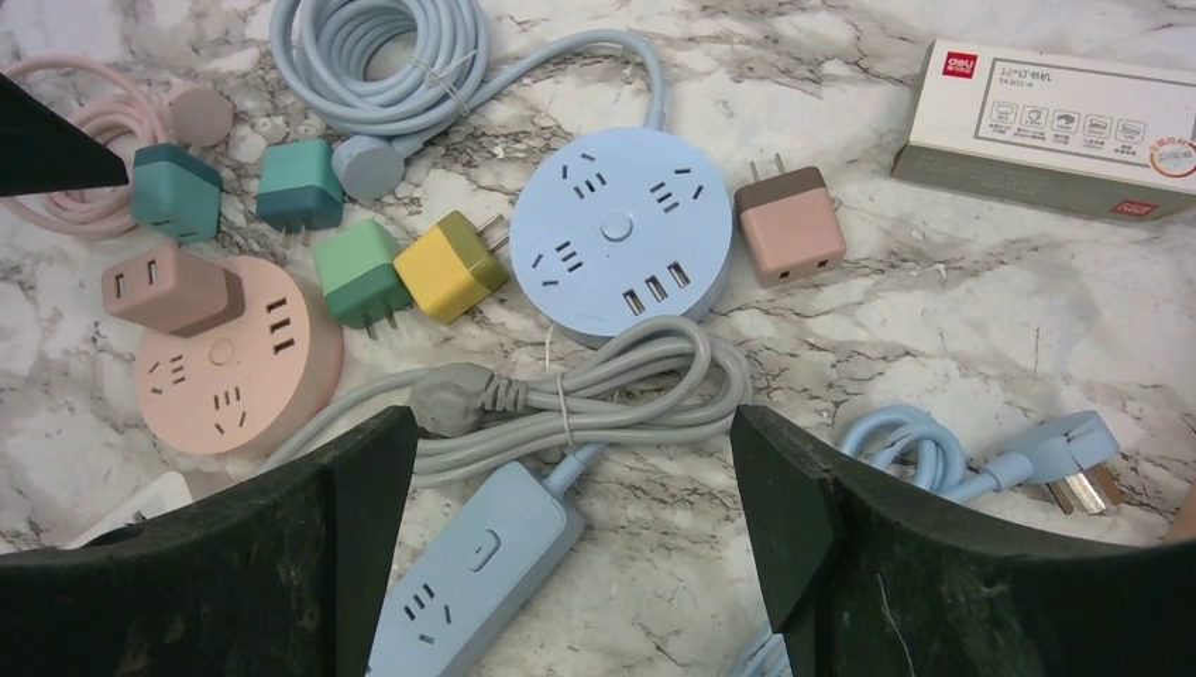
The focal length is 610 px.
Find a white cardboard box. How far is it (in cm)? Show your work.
Location: (1057, 133)
Edges: (1041, 204), (1060, 56)
Apparent size = √((1060 − 1041)² + (204 − 56)²) = 149 px
True size ≈ 6.3 cm
Depth = focal length × true size / apparent size = 610 × 6.3 / 149 = 25.8 cm
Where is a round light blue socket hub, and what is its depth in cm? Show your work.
Location: (621, 222)
Edges: (512, 260), (731, 206)
Apparent size = √((731 − 512)² + (260 − 206)²) = 226 px
True size ≈ 10.7 cm
Depth = focal length × true size / apparent size = 610 × 10.7 / 226 = 28.9 cm
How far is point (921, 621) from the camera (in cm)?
6.5
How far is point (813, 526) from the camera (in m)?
0.096
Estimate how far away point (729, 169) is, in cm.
31.9
